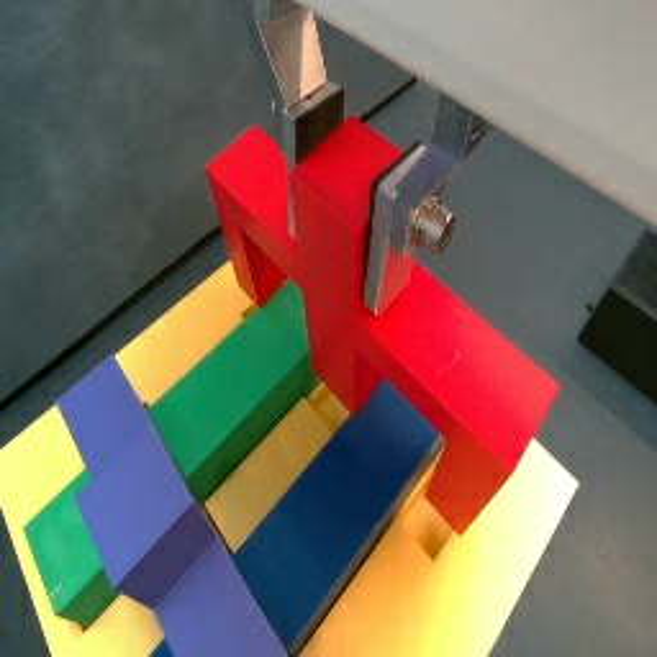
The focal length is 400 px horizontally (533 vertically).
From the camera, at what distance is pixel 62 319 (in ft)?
1.012

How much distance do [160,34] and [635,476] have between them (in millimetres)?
439

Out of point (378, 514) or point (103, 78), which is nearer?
point (378, 514)

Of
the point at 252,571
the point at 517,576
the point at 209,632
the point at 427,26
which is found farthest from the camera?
the point at 517,576

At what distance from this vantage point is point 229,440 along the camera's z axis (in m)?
0.201

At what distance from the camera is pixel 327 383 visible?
0.673 feet

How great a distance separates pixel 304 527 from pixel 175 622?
0.186ft

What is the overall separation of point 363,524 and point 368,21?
146 mm

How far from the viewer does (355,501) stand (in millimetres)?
180

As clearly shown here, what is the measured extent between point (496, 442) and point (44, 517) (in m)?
0.191

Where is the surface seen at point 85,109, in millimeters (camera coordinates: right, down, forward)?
(-184, -130, 311)

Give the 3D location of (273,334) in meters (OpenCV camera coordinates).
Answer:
(-0.026, 0.002, 0.223)

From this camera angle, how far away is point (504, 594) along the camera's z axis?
0.616ft

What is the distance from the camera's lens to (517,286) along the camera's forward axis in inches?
13.51

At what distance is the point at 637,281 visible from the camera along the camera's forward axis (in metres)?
0.324

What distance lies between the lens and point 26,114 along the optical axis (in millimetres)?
293

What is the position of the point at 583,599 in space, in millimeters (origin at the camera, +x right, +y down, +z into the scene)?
(155, 119, 234)

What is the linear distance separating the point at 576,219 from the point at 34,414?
480 millimetres

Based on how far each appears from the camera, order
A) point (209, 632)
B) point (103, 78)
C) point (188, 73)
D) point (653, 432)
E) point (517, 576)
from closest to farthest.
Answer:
1. point (209, 632)
2. point (517, 576)
3. point (653, 432)
4. point (103, 78)
5. point (188, 73)

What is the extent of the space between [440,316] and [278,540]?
9.9 cm

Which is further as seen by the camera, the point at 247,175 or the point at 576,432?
the point at 576,432

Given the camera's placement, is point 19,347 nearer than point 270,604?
No

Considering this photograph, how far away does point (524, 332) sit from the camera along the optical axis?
12.65 inches
